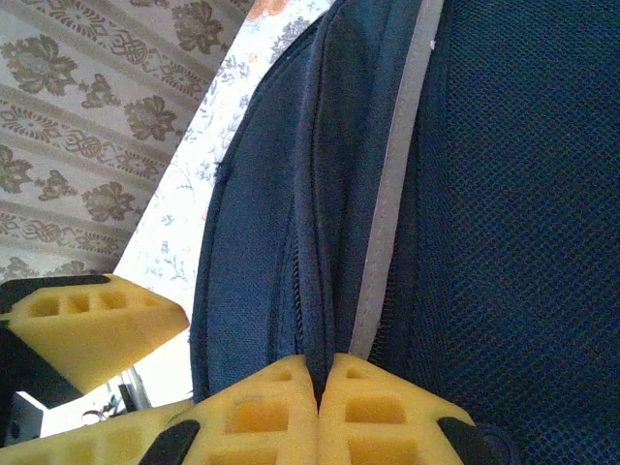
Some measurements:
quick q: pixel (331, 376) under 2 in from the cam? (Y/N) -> N
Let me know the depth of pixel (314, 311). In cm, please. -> Around 9.0 cm
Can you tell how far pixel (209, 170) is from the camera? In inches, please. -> Around 17.6 in
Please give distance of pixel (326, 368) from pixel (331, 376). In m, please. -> Around 0.004 m
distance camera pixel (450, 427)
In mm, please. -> Around 60 mm
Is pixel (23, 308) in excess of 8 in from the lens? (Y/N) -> N
